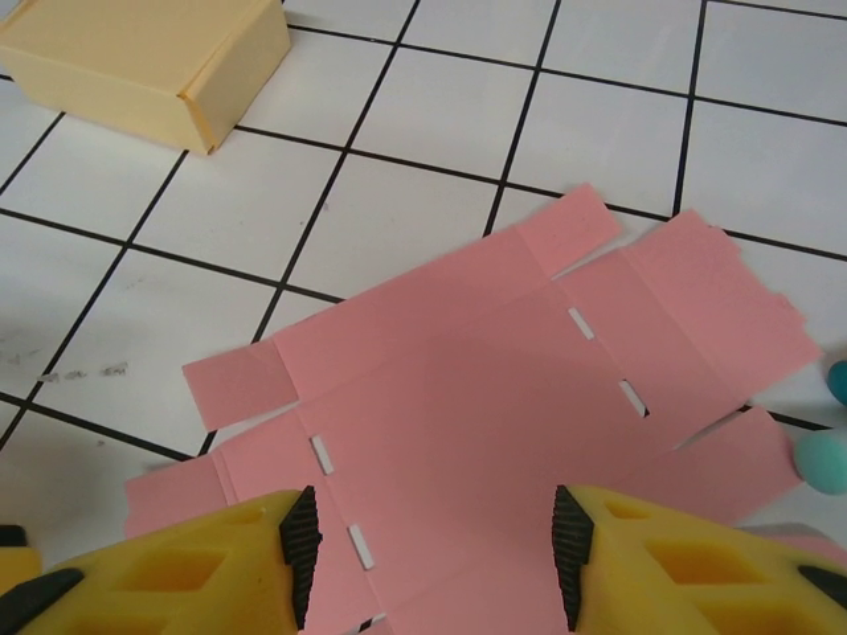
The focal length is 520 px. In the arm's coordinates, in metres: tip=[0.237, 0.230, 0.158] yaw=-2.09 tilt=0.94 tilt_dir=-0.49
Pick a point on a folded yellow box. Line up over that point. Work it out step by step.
Folded yellow box: at (146, 60)
Spot straight below the gripper: (452, 559)
Gap right in the picture: about -0.168 m
Gap up in the picture: about 0.268 m
Picture right, in the arm's axes = (cos(yaw), sin(yaw)) = (cos(-2.09), sin(-2.09)) = (-0.496, -0.868)
Picture up, in the arm's axes = (-sin(yaw), cos(yaw)) = (0.868, -0.496)
Move = gap right * picture right + gap up * picture up = -0.168 * (-0.496, -0.868) + 0.268 * (0.868, -0.496) = (0.316, 0.013) m
Goal = tip + move = (0.237, 0.230) + (0.316, 0.013) = (0.553, 0.243) m
Length of the move = sqrt(0.316^2 + 0.013^2) = 0.316 m
Lined up to begin with (within 0.02 m)? 0.316 >= 0.02, so no
